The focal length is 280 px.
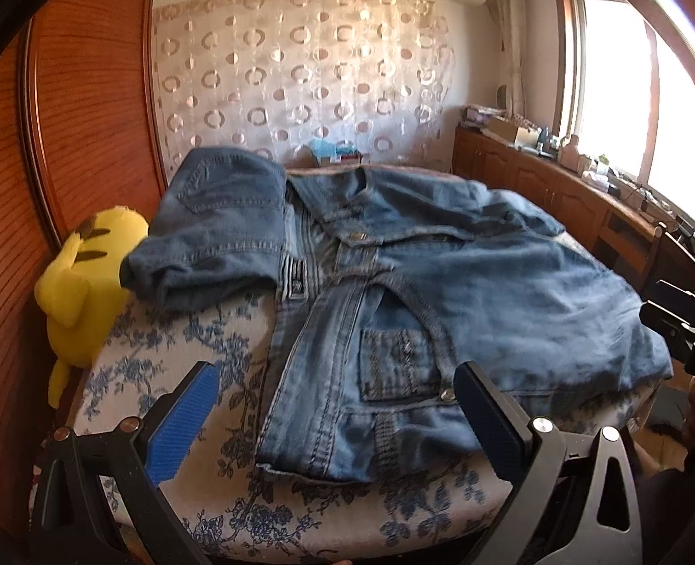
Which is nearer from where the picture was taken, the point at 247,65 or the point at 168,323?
the point at 168,323

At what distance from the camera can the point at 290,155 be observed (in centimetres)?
200.7

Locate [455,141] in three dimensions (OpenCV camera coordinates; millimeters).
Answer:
(933, -1207, 2093)

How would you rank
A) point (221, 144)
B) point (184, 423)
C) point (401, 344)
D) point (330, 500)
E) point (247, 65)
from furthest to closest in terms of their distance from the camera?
point (221, 144)
point (247, 65)
point (401, 344)
point (330, 500)
point (184, 423)

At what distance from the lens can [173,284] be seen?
7.86 inches

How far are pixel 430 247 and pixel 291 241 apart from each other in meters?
0.156

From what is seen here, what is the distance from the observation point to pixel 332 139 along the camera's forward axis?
2.004 meters

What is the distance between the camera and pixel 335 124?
6.361 feet

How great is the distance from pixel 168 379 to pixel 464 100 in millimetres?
2596

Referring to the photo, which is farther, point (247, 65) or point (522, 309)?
point (247, 65)

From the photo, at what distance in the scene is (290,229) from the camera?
1.071ft

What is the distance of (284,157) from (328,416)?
218.3cm

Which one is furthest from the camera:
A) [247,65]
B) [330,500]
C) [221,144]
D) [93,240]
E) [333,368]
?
[221,144]

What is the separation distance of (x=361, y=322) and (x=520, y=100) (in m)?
2.417

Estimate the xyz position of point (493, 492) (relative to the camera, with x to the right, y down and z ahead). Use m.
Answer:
(0.093, 0.129, 0.122)

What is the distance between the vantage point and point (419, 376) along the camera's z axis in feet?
0.602

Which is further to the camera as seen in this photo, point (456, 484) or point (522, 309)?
point (522, 309)

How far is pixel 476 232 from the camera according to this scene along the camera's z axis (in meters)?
0.339

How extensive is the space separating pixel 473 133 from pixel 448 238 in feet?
6.832

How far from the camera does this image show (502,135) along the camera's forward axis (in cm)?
161.1

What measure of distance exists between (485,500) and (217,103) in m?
2.331

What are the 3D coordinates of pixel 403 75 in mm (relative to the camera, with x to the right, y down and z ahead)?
(447, -1596, 1729)

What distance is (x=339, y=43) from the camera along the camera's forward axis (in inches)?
60.23
